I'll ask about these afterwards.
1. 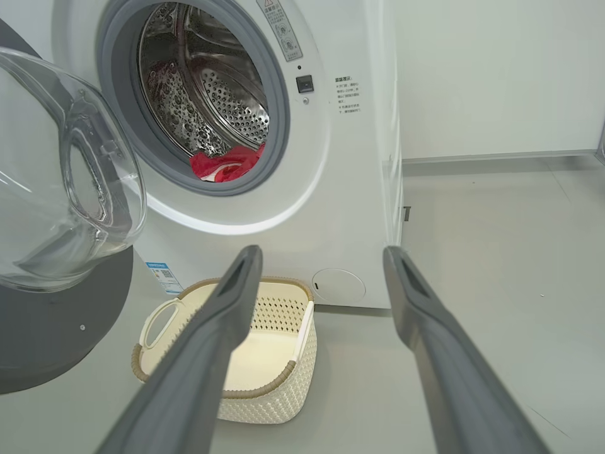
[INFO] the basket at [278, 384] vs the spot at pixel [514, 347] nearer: The basket at [278, 384]
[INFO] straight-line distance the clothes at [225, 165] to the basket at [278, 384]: 41.9 centimetres
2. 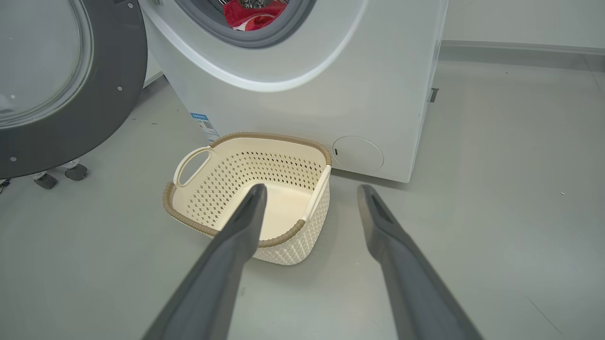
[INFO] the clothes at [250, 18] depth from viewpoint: 44.9 centimetres
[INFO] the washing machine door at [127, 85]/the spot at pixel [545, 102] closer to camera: The washing machine door at [127, 85]
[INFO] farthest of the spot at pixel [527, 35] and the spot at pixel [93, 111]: The spot at pixel [527, 35]
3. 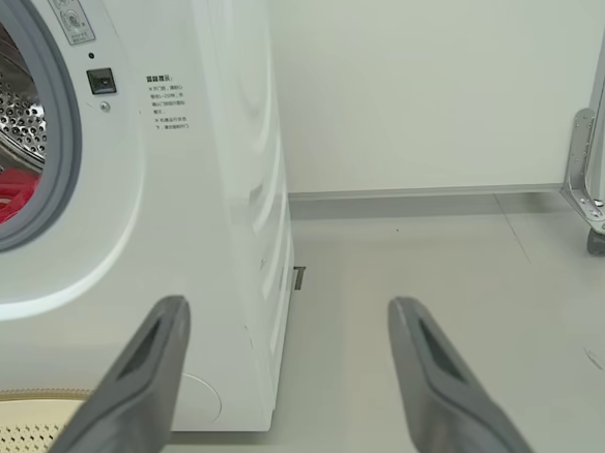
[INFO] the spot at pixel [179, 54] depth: 42.5 centimetres
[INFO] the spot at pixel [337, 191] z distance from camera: 113.6 centimetres
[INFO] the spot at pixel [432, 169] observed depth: 110.4 centimetres
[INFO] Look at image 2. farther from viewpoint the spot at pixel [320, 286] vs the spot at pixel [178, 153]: The spot at pixel [178, 153]
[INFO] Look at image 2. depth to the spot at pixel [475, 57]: 81.5 centimetres
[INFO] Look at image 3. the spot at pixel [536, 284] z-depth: 93.7 centimetres
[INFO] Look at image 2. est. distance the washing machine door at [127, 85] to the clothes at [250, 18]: 26.5 centimetres
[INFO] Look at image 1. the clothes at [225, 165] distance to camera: 63.6 centimetres
